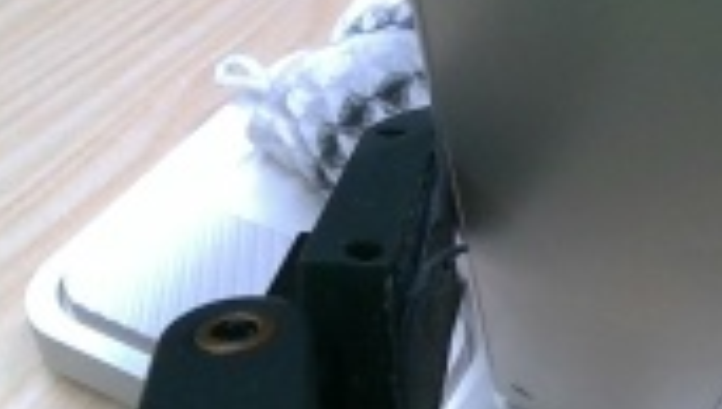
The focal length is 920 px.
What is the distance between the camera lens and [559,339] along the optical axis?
4.85 inches

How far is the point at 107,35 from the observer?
0.32 m

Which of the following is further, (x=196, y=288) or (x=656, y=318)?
(x=196, y=288)

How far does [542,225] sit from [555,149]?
0.01 meters

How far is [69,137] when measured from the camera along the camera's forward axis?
281 mm

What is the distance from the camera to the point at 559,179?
0.265ft

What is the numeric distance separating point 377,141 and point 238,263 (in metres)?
0.12

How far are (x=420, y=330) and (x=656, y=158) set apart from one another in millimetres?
29

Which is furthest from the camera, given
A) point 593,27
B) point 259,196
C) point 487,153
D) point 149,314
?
point 259,196

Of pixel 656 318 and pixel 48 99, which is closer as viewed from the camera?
pixel 656 318

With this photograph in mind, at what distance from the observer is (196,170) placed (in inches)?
9.66

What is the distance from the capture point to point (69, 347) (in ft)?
0.70

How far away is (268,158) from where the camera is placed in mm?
249

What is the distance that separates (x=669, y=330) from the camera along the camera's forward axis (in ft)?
0.32

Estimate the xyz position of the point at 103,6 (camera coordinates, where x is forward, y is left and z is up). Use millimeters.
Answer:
(328, 85, 68)

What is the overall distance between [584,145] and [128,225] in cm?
17.2

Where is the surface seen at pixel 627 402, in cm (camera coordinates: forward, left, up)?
(14.1, -4.2, -3.1)

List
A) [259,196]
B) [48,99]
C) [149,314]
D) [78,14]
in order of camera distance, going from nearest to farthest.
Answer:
[149,314], [259,196], [48,99], [78,14]

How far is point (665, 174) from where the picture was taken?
0.241 ft

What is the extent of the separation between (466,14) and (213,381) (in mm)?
32

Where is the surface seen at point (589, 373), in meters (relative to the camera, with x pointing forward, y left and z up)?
(0.133, -0.033, -0.025)

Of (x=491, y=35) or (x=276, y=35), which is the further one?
(x=276, y=35)

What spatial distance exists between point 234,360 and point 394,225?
2.0 centimetres
